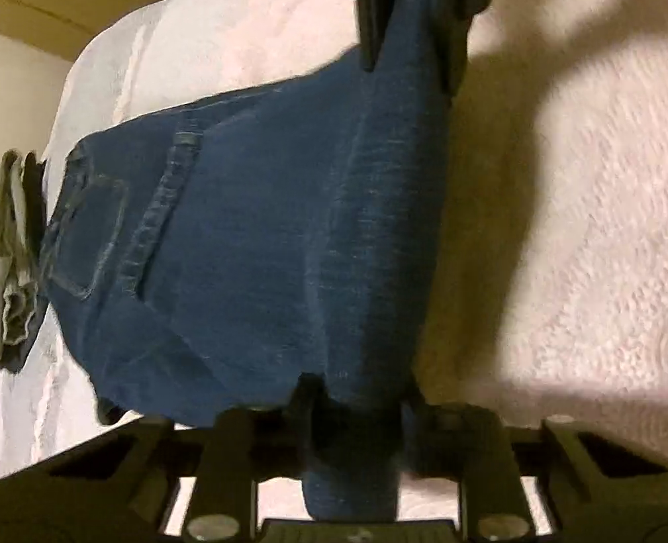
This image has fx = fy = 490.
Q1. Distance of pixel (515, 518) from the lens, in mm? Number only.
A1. 62

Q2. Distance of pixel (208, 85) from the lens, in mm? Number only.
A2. 374

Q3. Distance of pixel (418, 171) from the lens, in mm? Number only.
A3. 131

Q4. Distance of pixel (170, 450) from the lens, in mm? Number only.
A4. 87

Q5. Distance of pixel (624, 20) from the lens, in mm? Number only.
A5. 161

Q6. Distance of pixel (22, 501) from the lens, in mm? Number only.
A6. 62

